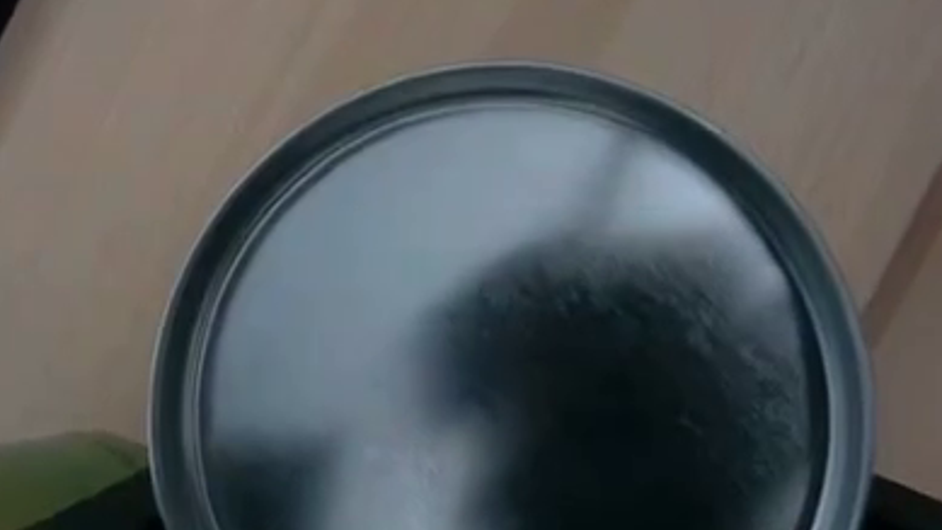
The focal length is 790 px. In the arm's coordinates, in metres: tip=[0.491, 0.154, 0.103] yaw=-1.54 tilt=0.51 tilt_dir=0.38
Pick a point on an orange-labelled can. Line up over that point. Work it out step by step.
Orange-labelled can: pixel (512, 386)
Spot straight below the gripper: (519, 480)
Error right in the picture ≈ 0.003 m
Error up in the picture ≈ 0.011 m
Picture right, in the arm's axes = (cos(yaw), sin(yaw)) = (cos(-1.54), sin(-1.54)) = (0.031, -1.000)
Picture up, in the arm's axes = (-sin(yaw), cos(yaw)) = (1.000, 0.031)
Move = error right × picture right + error up × picture up = 0.003 × (0.031, -1.000) + 0.011 × (1.000, 0.031) = (0.011, -0.003) m
New position = tip + move = (0.491, 0.154) + (0.011, -0.003) = (0.502, 0.151) m
Distance to move = √(0.011² + (-0.003)²) = 0.011 m
Already lined up (within 0.02 m)? 0.011 < 0.02, so yes
